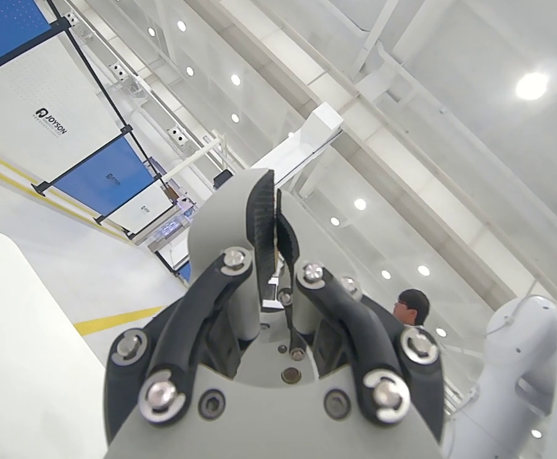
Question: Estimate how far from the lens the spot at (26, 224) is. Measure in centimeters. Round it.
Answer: Around 220 cm

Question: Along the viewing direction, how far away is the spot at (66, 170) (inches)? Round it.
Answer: Around 123 in

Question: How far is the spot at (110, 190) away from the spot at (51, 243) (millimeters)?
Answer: Around 1704 mm

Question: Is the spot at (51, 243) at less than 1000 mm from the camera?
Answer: No

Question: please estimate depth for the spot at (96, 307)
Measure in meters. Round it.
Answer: Around 2.39 m

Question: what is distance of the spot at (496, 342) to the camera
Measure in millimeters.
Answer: Around 427 mm

